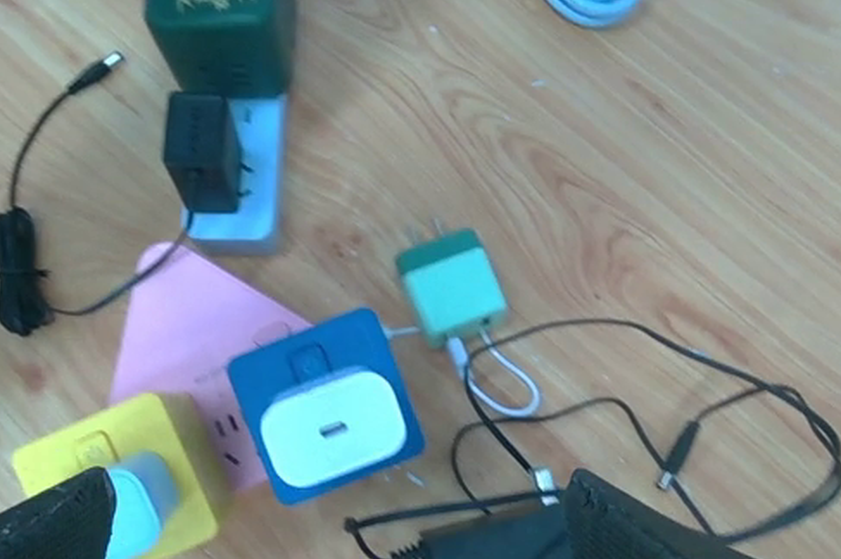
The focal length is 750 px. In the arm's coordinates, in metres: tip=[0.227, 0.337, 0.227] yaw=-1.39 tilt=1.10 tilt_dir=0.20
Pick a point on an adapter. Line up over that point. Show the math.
Adapter: at (202, 144)
Where the gripper would land: (373, 533)
Offset right in the image ≈ -0.069 m
Offset up in the image ≈ 0.157 m
Image right, in the arm's axes = (cos(yaw), sin(yaw)) = (cos(-1.39), sin(-1.39)) = (0.180, -0.984)
Image up, in the arm's axes = (-sin(yaw), cos(yaw)) = (0.984, 0.180)
Move = offset right × image right + offset up × image up = -0.069 × (0.180, -0.984) + 0.157 × (0.984, 0.180) = (0.142, 0.096) m
Target = tip + move = (0.227, 0.337) + (0.142, 0.096) = (0.369, 0.433) m
Length of the move = √(0.142² + 0.096²) = 0.171 m
Lined up before moving (within 0.02 m)? 0.171 ≥ 0.02, so no
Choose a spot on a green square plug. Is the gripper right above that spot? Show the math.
Green square plug: at (451, 285)
Where the gripper would land: (373, 533)
Offset right in the image ≈ 0.038 m
Offset up in the image ≈ 0.111 m
Image right, in the arm's axes = (cos(yaw), sin(yaw)) = (cos(-1.39), sin(-1.39)) = (0.180, -0.984)
Image up, in the arm's axes = (-sin(yaw), cos(yaw)) = (0.984, 0.180)
Move = offset right × image right + offset up × image up = 0.038 × (0.180, -0.984) + 0.111 × (0.984, 0.180) = (0.116, -0.017) m
Target = tip + move = (0.227, 0.337) + (0.116, -0.017) = (0.343, 0.320) m
Length of the move = √(0.116² + (-0.017)²) = 0.117 m
Lined up (within 0.02 m)? 0.117 ≥ 0.02, so no
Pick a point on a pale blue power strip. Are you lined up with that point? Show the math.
Pale blue power strip: at (233, 233)
Where the gripper would land: (373, 533)
Offset right in the image ≈ -0.065 m
Offset up in the image ≈ 0.139 m
Image right, in the arm's axes = (cos(yaw), sin(yaw)) = (cos(-1.39), sin(-1.39)) = (0.180, -0.984)
Image up, in the arm's axes = (-sin(yaw), cos(yaw)) = (0.984, 0.180)
Move = offset right × image right + offset up × image up = -0.065 × (0.180, -0.984) + 0.139 × (0.984, 0.180) = (0.125, 0.089) m
Target = tip + move = (0.227, 0.337) + (0.125, 0.089) = (0.352, 0.426) m
Length of the move = √(0.125² + 0.089²) = 0.153 m
Lined up (within 0.02 m)? 0.153 ≥ 0.02, so no
